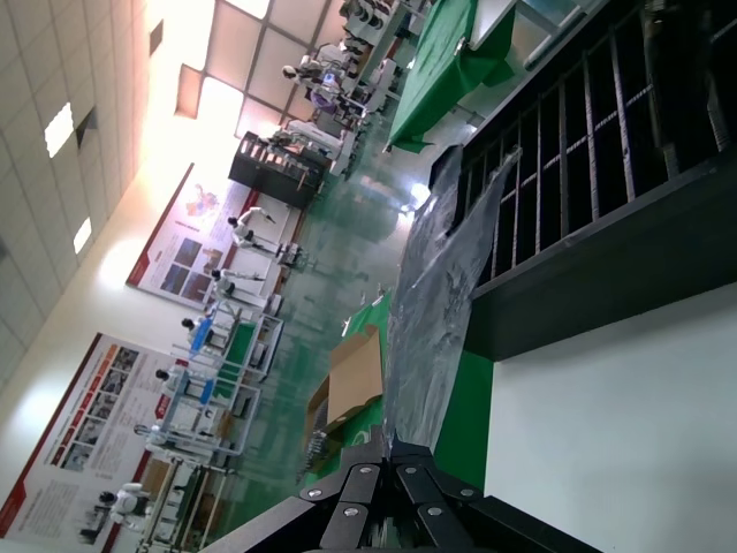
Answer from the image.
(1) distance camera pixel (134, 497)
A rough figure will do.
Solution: It's about 593 centimeters away.
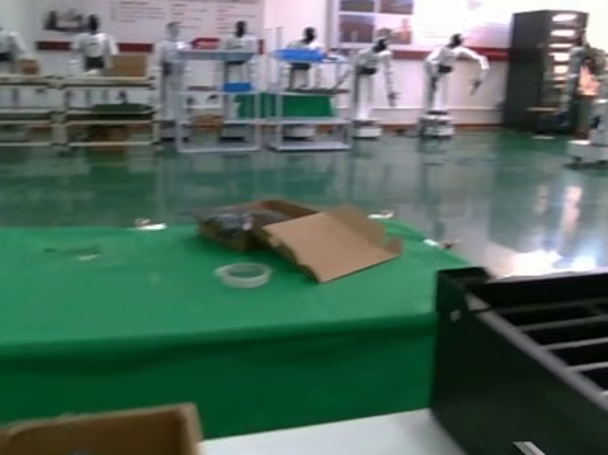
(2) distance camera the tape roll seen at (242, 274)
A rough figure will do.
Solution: It's about 107 centimeters away.
